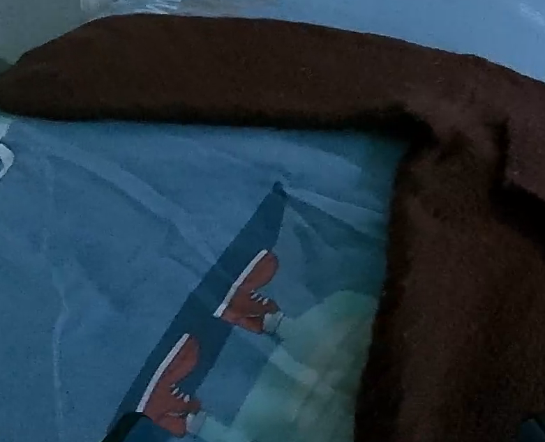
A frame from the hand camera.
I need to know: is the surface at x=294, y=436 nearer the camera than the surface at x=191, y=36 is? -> yes
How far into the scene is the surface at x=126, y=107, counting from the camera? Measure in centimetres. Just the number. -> 28.1
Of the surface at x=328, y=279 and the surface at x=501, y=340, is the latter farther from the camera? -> no
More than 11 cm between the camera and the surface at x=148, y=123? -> yes
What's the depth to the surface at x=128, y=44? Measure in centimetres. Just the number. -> 32.8
